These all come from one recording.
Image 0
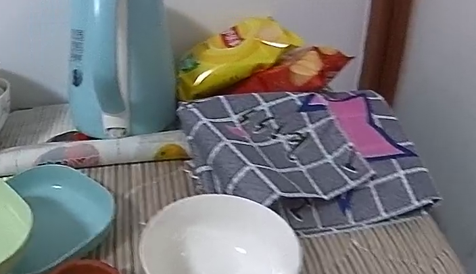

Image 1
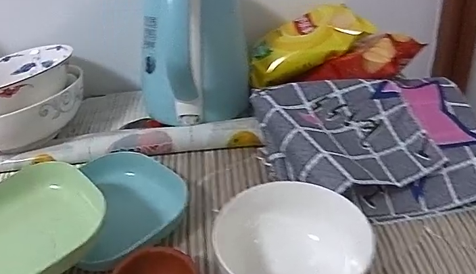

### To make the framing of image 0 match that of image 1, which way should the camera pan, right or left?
left

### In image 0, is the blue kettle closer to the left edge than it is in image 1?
yes

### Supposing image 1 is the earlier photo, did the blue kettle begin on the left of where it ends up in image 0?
no

